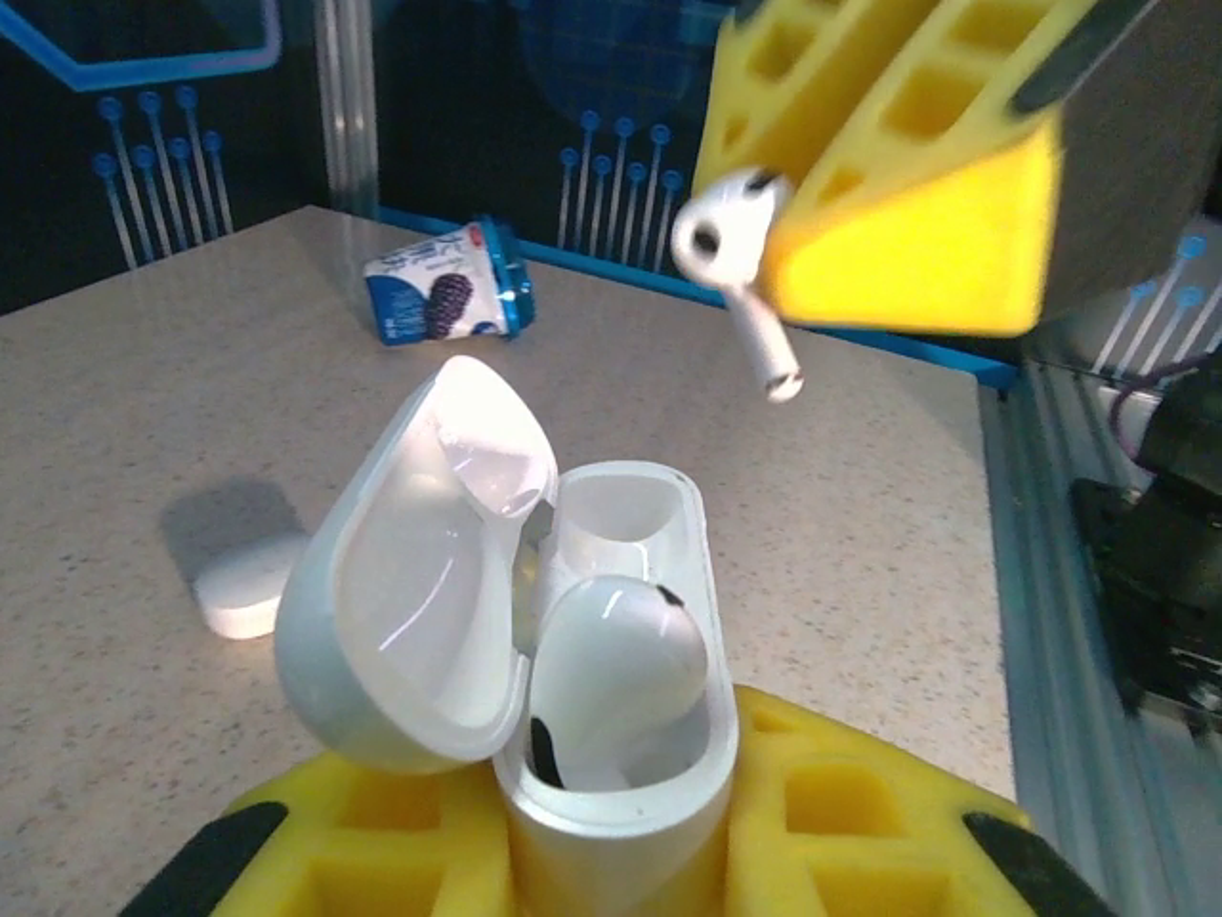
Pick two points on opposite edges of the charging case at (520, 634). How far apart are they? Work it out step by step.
Real size ≈ 3.9 cm
Edges: (334, 508), (730, 778)
Apparent size = √((730 - 334)² + (778 - 508)²) = 479 px
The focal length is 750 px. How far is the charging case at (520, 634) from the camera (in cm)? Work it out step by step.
Distance = focal length × real size / apparent size = 750 × 3.9 / 479 = 6.1 cm
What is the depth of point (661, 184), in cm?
73.3
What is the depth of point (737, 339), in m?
0.65
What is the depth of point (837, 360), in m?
0.65
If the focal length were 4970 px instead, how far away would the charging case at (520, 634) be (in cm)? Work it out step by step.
Distance = focal length × real size / apparent size = 4970 × 3.9 / 479 = 40.5 cm
